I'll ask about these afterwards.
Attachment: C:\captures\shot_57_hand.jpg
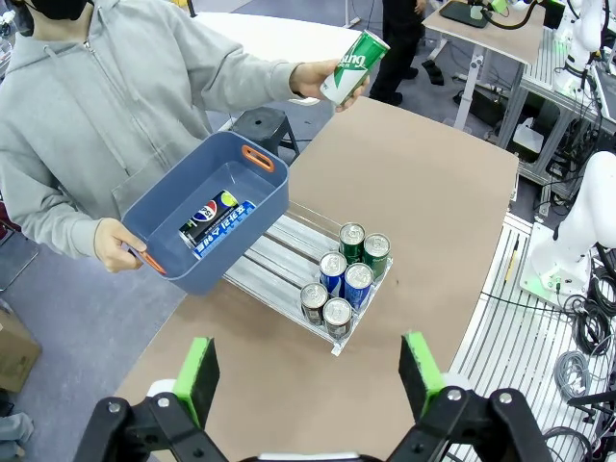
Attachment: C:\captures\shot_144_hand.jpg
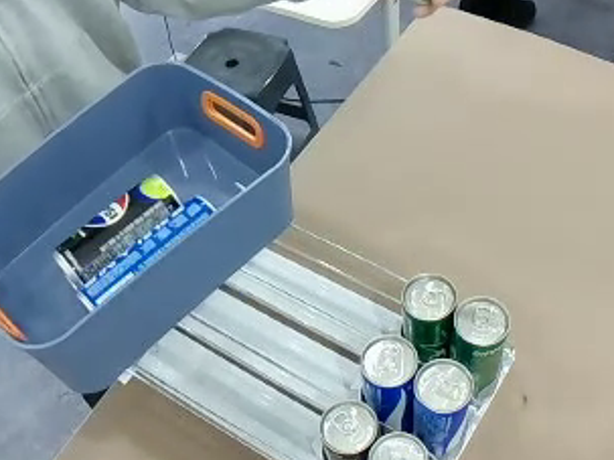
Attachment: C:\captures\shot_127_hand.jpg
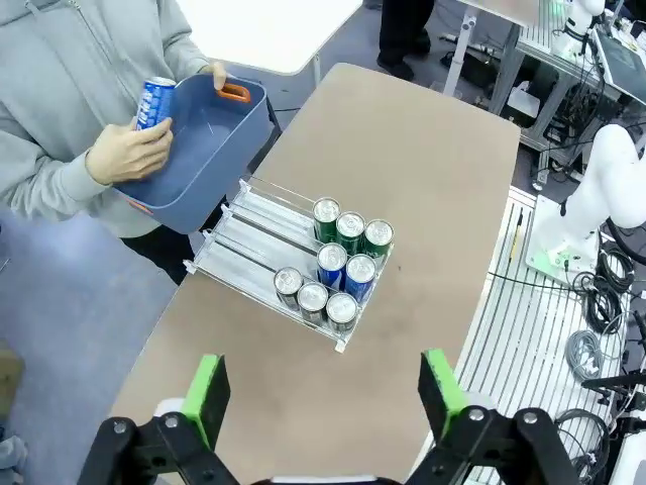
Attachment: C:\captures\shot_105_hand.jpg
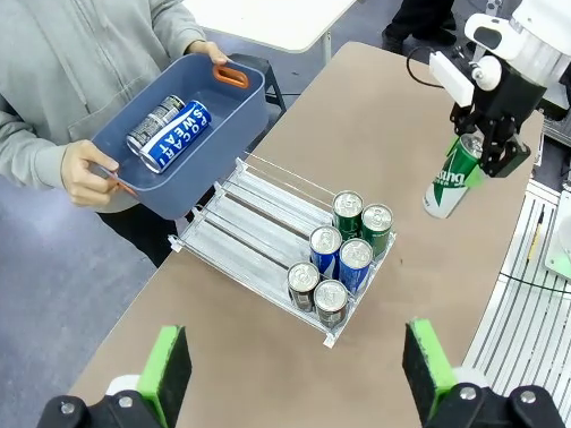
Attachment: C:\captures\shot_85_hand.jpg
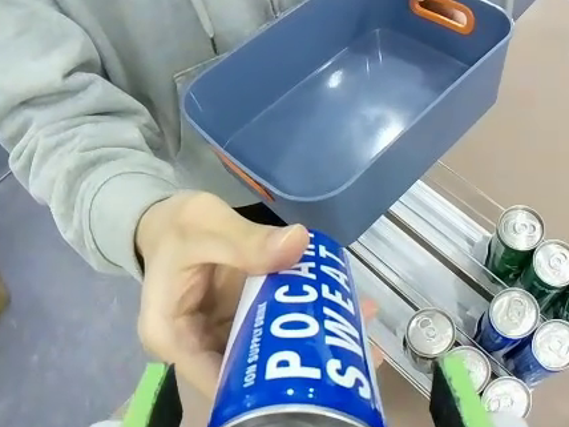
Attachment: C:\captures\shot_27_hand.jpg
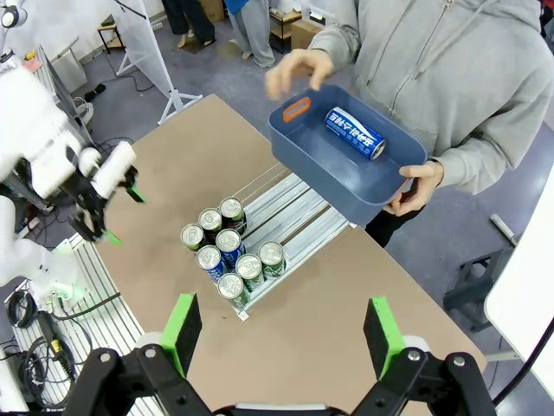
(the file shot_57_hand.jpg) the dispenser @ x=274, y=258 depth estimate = 0.81 m
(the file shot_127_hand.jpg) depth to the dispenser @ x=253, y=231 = 0.79 m
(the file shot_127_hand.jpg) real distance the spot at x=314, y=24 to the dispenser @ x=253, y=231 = 0.86 m
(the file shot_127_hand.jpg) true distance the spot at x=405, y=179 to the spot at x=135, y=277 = 1.50 m
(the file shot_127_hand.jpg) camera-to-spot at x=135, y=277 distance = 1.71 m
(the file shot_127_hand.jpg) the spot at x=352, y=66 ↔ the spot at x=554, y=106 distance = 1.27 m
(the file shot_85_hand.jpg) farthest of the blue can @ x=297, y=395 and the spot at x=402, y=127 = the spot at x=402, y=127
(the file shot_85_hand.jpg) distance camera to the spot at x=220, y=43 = 0.49 m
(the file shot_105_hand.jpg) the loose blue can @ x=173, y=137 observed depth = 0.65 m
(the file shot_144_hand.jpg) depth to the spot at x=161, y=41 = 2.59 m
